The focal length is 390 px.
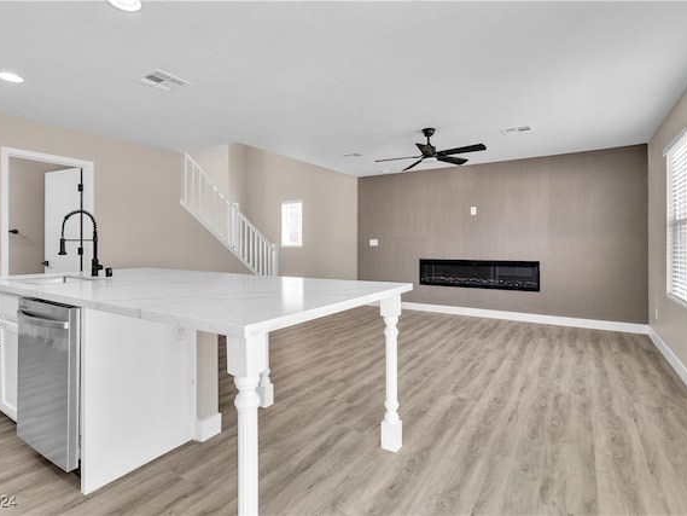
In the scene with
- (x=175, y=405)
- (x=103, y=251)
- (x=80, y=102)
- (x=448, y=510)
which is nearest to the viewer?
(x=448, y=510)

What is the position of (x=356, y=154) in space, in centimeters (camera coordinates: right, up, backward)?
(18, 145, -548)

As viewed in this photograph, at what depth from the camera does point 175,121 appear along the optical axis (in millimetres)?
4007

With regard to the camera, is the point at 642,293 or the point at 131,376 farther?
the point at 642,293

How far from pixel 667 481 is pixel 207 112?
4.21m

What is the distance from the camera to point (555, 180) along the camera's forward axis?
18.6ft

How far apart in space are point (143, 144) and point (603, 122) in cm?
529

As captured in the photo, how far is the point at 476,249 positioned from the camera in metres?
6.33

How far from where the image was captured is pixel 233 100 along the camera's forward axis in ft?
11.3

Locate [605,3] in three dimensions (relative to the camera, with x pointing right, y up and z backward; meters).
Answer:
(1.38, 1.34, -2.10)

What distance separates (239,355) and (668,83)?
383 centimetres

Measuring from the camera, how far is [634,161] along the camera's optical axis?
5.16 meters

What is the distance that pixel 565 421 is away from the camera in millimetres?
2584

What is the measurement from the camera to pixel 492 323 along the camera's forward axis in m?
5.78

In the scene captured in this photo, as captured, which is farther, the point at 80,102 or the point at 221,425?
the point at 80,102

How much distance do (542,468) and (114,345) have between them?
220 centimetres

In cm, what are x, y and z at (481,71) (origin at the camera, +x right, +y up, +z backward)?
(101, 137, -292)

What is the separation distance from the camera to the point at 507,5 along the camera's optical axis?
2.11m

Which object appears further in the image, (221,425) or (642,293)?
(642,293)

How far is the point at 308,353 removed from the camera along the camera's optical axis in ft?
13.4

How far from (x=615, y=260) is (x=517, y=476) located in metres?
4.47

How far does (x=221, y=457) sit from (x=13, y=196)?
467 centimetres

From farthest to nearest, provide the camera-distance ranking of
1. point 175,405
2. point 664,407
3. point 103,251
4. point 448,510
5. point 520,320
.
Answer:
point 520,320 > point 103,251 > point 664,407 > point 175,405 > point 448,510
